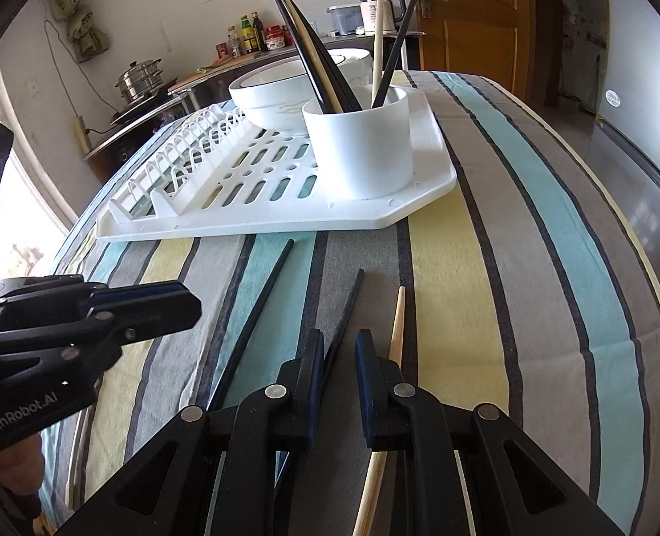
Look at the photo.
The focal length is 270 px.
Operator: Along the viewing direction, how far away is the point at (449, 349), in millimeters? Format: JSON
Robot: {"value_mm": 118}
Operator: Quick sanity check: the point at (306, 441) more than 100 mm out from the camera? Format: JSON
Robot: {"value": false}
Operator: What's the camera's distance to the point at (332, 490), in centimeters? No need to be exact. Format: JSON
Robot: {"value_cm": 9}
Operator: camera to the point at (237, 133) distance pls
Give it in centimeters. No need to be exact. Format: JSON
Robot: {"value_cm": 29}
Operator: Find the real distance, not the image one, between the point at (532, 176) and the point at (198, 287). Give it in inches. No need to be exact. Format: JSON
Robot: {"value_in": 11}
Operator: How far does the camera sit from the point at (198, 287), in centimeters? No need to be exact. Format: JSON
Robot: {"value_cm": 17}
